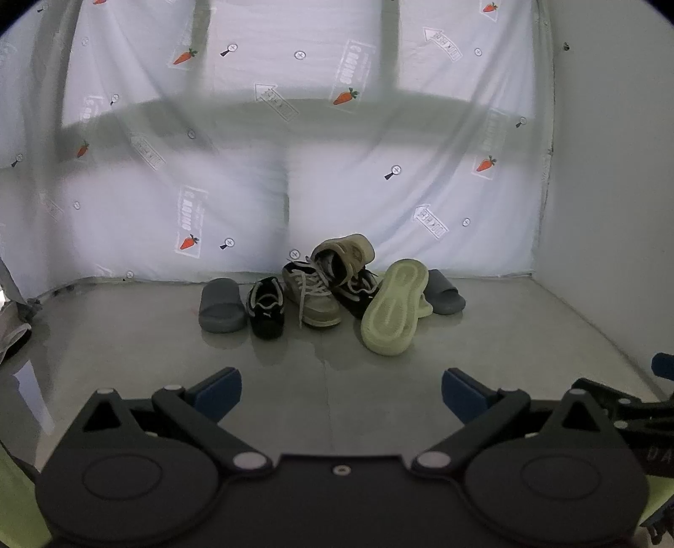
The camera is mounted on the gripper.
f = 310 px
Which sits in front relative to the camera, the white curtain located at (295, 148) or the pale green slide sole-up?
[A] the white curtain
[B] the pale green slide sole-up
B
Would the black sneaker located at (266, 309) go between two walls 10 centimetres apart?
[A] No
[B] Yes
B
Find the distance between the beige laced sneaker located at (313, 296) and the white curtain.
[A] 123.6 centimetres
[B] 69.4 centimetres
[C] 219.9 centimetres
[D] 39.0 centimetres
D
